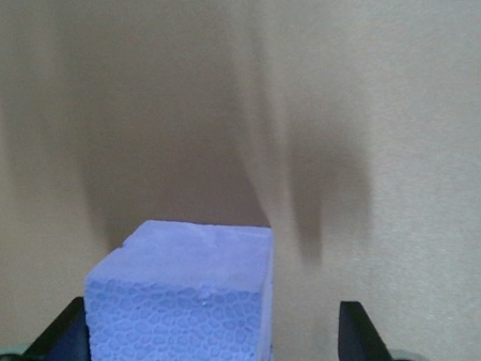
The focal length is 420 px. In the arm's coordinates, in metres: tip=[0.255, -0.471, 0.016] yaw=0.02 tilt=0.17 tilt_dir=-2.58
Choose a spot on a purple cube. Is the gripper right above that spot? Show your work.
Purple cube: pixel (183, 323)
Spot straight below the gripper: (218, 322)
Gap right in the picture ~ -0.003 m
Gap up in the picture ~ 0.021 m
Picture right, in the arm's axes = (cos(yaw), sin(yaw)) = (cos(0.02), sin(0.02)) = (1.000, 0.020)
Picture up, in the arm's axes = (-sin(yaw), cos(yaw)) = (-0.020, 1.000)
Move = gap right * picture right + gap up * picture up = -0.003 * (1.000, 0.020) + 0.021 * (-0.020, 1.000) = (-0.003, 0.021) m
Target = tip + move = (0.255, -0.471) + (-0.003, 0.021) = (0.252, -0.450) m
Length of the move = sqrt((-0.003)**2 + 0.021**2) = 0.021 m
Lined up (within 0.02 m)? 0.021 >= 0.02, so no
